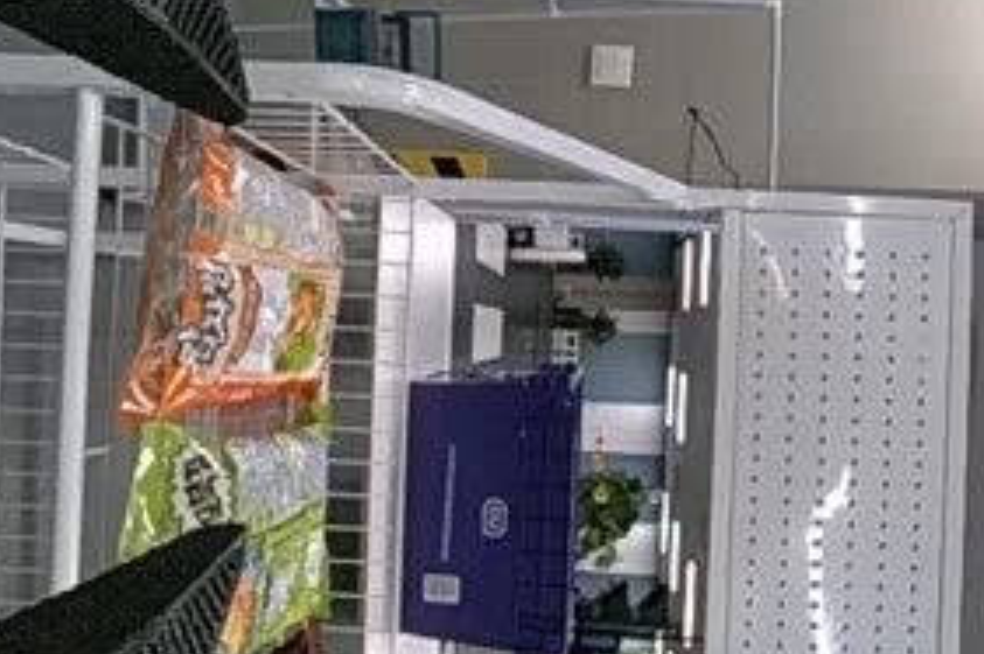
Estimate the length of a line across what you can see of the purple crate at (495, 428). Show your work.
Real size ≈ 50.2 cm
Edges: (486, 643), (495, 381)
Size in pixels = sqrt((495 - 486)^2 + (643 - 381)^2) = 262 px
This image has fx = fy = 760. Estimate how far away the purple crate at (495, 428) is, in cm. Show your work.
Depth = focal length * real size / size in pixels = 760 * 50.2 / 262 = 145.6 cm
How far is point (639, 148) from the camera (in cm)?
227.9
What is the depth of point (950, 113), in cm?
220.1
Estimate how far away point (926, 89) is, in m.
2.209
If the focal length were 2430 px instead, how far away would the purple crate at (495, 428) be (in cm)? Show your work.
Depth = focal length * real size / size in pixels = 2430 * 50.2 / 262 = 465.6 cm
